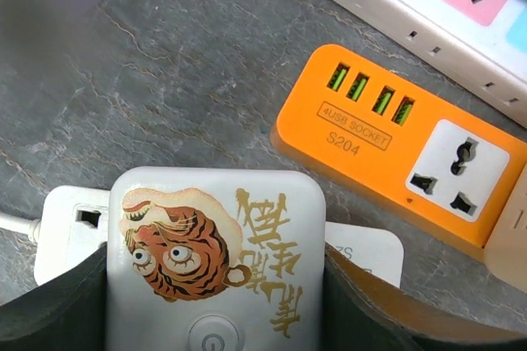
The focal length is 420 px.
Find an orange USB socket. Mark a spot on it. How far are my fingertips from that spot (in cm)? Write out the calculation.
Where the fingertips would meet: pixel (216, 242), depth ≈ 14.9 cm
Orange USB socket: pixel (366, 129), depth ≈ 17.9 cm
Forward = object depth - fingertip depth = 17.9 - 14.9 = 3.0 cm
Right of the fingertips ≈ 6.4 cm
Down from the fingertips ≈ -4.5 cm
Total distance = sqrt(forward^2 + right^2 + down^2) = sqrt(3.0^2 + 6.4^2 + (-4.5)^2) = 8.4 cm
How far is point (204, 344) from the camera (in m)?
0.10
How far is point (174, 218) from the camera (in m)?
0.10
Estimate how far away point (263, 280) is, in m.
0.10
